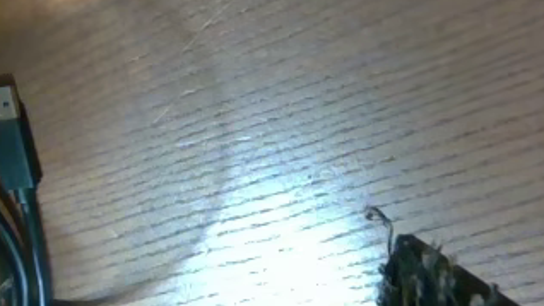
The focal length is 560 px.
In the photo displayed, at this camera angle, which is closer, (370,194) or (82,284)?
(370,194)

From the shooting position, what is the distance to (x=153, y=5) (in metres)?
0.181

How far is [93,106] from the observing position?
0.637ft

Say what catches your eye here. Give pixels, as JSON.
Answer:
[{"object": "black cable", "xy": [35, 257]}]

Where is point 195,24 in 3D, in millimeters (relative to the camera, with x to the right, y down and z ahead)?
(-25, -43, 181)

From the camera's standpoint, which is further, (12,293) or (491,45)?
(12,293)

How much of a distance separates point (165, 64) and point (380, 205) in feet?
0.283

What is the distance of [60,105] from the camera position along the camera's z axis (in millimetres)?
195

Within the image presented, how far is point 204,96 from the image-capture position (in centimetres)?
18.9

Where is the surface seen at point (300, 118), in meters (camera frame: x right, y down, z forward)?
(0.009, -0.012, 0.188)

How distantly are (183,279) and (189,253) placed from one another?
11 millimetres

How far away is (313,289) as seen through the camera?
20.8cm

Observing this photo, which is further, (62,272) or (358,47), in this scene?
(62,272)

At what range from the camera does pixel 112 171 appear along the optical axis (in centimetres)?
20.2

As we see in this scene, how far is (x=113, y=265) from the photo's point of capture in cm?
21.4

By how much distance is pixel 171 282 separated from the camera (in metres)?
0.214

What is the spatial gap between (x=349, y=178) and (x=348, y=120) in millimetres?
20

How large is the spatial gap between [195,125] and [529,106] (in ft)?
0.339
